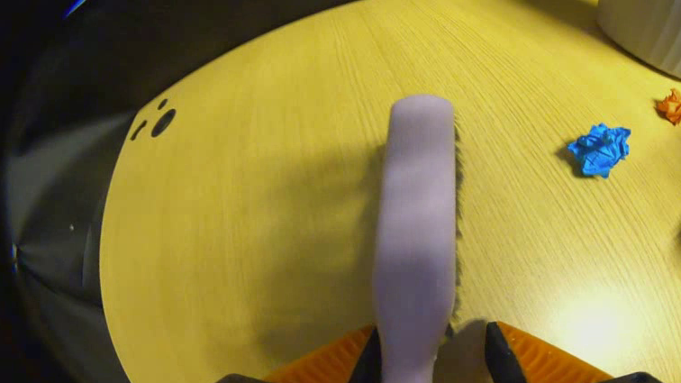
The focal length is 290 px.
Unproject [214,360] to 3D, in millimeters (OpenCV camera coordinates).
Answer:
(-116, 147, 181)

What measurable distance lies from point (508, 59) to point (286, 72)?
0.216 metres

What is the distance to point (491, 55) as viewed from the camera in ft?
0.668

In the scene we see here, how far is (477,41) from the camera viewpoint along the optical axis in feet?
0.709

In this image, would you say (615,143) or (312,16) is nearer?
(615,143)

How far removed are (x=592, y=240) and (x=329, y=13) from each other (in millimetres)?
400

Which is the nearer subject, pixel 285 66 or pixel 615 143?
pixel 615 143

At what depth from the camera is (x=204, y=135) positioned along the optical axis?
283mm

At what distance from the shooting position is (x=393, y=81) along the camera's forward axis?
0.222 m

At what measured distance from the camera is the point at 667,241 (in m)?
0.093

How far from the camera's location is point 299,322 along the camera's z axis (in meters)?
0.169

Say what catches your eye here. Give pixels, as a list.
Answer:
- broom [414, 229]

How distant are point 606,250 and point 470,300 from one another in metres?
0.095

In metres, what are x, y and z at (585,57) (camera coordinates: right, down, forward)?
(0.217, -0.154, 0.171)

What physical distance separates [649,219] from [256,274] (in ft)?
0.917

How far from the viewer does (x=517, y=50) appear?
19.8 centimetres

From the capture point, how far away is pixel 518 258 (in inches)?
5.39

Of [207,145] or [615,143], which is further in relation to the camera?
[207,145]
